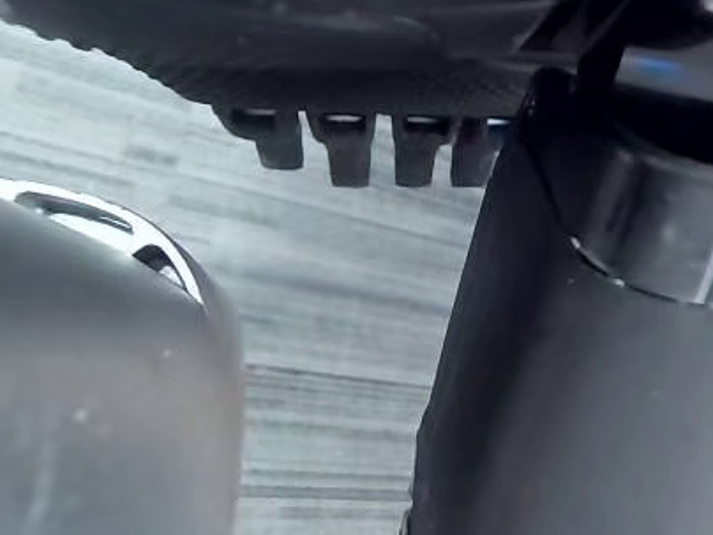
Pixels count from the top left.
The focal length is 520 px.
Distance of the spot at pixel column 332, row 119 from the lens?
A) 6.6 centimetres B) 17.4 centimetres C) 28.2 centimetres D) 10.7 centimetres
Answer:
D)
For this image, determine the depth of the spot at pixel column 99, row 445.
A) 8.1 centimetres B) 3.9 centimetres
Answer:
A)
Okay, the spot at pixel column 4, row 241 versus the spot at pixel column 493, row 528: which one's closer to the camera?
A) the spot at pixel column 4, row 241 B) the spot at pixel column 493, row 528
Answer:
B)
Let me check the distance from the spot at pixel column 493, row 528 to the spot at pixel column 4, row 241.
A) 1.8 centimetres B) 7.1 centimetres C) 3.6 centimetres
Answer:
B)
